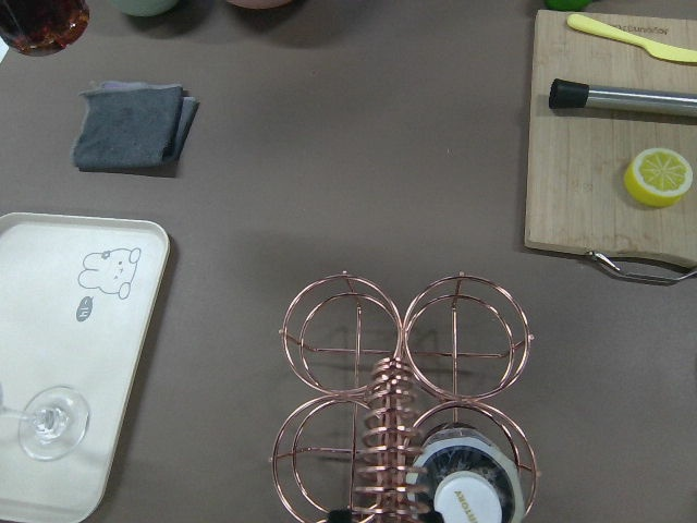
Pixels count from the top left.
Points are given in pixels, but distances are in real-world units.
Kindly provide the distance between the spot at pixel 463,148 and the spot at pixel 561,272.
about 176 millimeters
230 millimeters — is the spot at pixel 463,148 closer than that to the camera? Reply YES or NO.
NO
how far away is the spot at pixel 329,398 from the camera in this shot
about 478 millimeters
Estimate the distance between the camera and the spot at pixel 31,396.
about 501 millimeters
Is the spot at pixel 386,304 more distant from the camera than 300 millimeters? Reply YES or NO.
YES
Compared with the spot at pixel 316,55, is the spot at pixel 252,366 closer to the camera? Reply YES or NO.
YES
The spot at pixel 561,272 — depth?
about 509 millimeters
